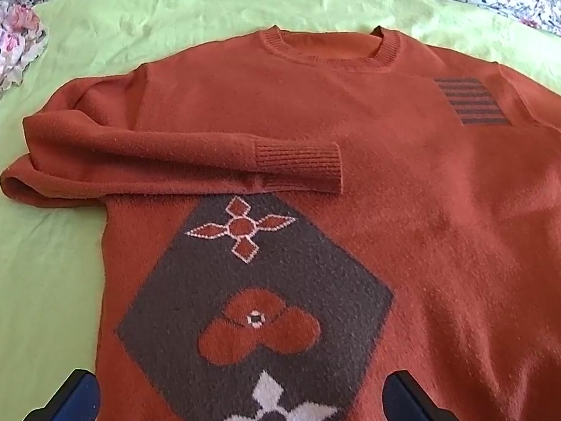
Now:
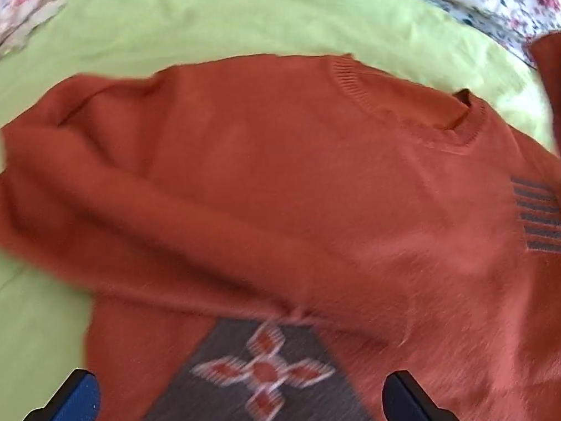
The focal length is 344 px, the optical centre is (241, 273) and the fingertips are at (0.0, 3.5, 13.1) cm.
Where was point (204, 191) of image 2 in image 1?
[176, 127]
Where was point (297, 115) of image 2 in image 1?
[239, 73]
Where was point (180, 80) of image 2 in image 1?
[150, 71]
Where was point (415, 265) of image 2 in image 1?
[350, 143]
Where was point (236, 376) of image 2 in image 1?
[220, 231]
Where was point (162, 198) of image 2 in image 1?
[145, 132]
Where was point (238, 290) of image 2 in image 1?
[210, 177]
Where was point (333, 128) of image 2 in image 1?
[269, 75]
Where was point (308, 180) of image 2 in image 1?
[254, 107]
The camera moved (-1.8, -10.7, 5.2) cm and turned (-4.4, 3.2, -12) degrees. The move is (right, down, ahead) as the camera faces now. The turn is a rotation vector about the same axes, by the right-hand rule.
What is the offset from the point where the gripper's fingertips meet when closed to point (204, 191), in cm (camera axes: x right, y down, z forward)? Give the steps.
In image 1: (176, 127)
Lens distortion: too large to triangulate
Estimated depth ~ 21.6 cm
Right of the camera = (x - centre x) * depth / focal length = (204 - 241) * 21.6 / 344 = -2.3 cm
Down from the camera = (y - centre y) * depth / focal length = (191 - 273) * 21.6 / 344 = -5.1 cm
From the fingertips = (right, down, depth) - fingertips = (-2.3, -5.1, 21.6) - (0.0, 3.5, 13.1) = (-2.3, -8.6, 8.5) cm
Between the fingers? no
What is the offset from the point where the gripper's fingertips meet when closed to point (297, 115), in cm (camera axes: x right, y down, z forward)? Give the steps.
In image 1: (239, 73)
Lens distortion: too large to triangulate
Estimated depth ~ 25.1 cm
Right of the camera ~ 4.4 cm
Down from the camera ~ -12.5 cm
From the fingertips = (right, down, depth) - fingertips = (4.4, -12.5, 25.1) - (0.0, 3.5, 13.1) = (4.4, -16.0, 12.0) cm
Between the fingers? no
